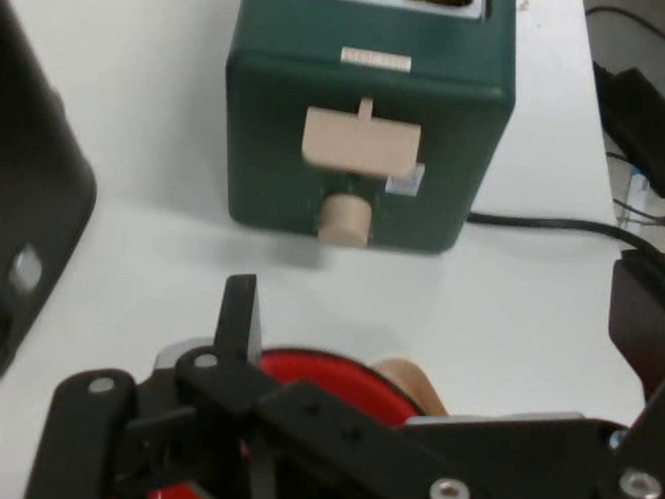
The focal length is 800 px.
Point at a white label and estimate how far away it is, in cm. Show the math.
Position in the image: (355, 57)
Edges: (341, 54), (411, 65)
Span in the image = sqrt((411 - 341)**2 + (65 - 54)**2) = 71 px
Actual span ~ 3.0 cm
Distance = focal length * actual span / span in the image = 800 * 3.0 / 71 = 33.8 cm
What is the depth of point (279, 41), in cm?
34.4
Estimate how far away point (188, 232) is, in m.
0.471
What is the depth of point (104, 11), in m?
0.555
